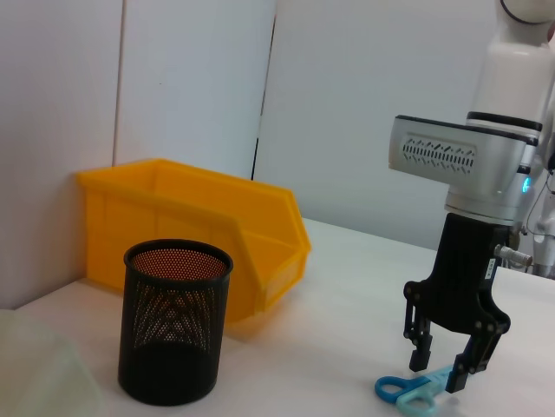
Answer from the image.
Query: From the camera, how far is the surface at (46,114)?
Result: 484 millimetres
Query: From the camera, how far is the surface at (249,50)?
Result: 839 millimetres
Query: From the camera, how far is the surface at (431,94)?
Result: 848 millimetres
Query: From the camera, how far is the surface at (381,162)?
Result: 901 millimetres
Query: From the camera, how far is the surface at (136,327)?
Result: 387 millimetres
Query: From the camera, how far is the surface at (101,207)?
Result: 533 millimetres
